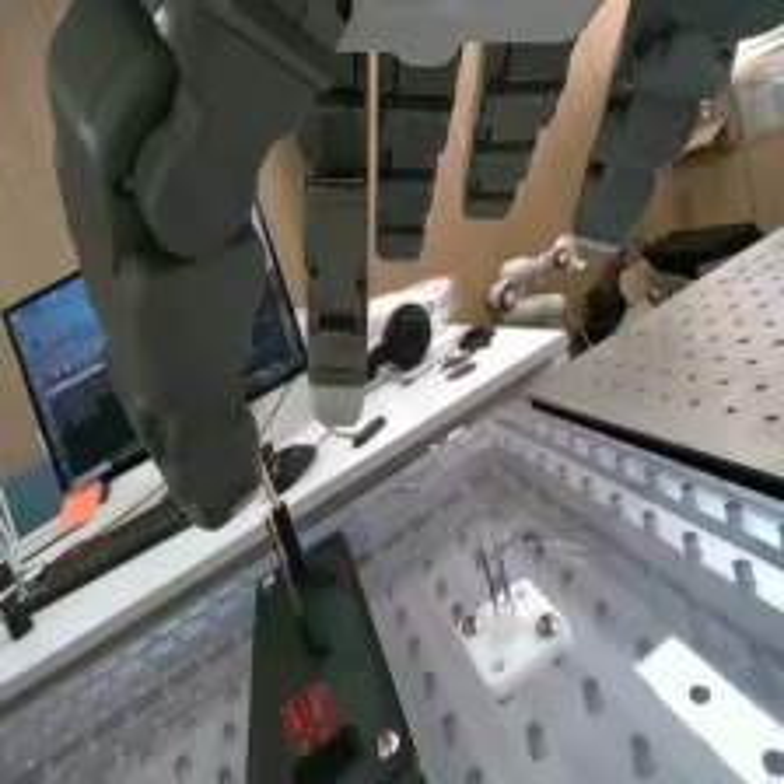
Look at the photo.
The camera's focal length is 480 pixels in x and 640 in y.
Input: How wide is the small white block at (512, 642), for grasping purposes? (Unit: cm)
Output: 3.9 cm.
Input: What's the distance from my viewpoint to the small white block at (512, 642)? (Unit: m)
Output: 0.201 m.
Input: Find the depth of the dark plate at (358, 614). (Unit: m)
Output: 0.267 m.
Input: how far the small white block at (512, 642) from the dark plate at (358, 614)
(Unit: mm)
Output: 97 mm.
